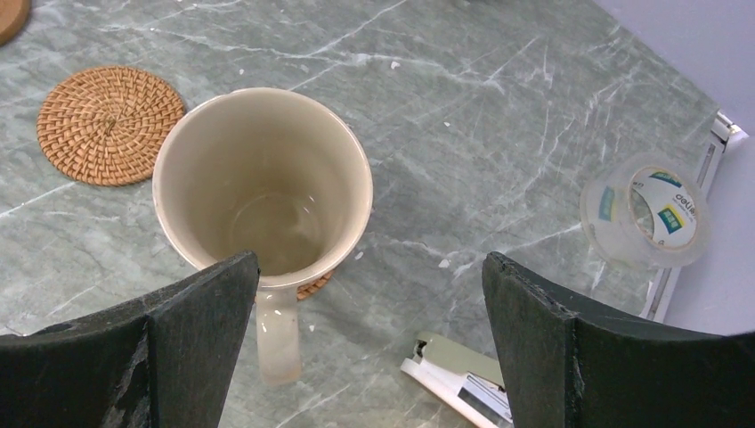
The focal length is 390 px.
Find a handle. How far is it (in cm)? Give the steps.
Position in the image: (279, 356)
Edges: (257, 335), (298, 333)
Size in the image = √((298 − 257)² + (335 − 333)²) = 41 px
Real size ≈ 1.8 cm
Distance from the camera = focal length × real size ÷ size in the image = 390 × 1.8 ÷ 41 = 17.1 cm
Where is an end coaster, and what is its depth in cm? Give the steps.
Position in the image: (111, 111)
Edges: (76, 179), (134, 68)
Size in the image = √((134 − 76)² + (179 − 68)²) = 125 px
Real size ≈ 9.7 cm
Distance from the camera = focal length × real size ÷ size in the image = 390 × 9.7 ÷ 125 = 30.3 cm
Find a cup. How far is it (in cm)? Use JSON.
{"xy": [263, 177], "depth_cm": 26.3}
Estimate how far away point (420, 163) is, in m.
0.354
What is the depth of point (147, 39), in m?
0.319
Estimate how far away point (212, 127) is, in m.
0.179
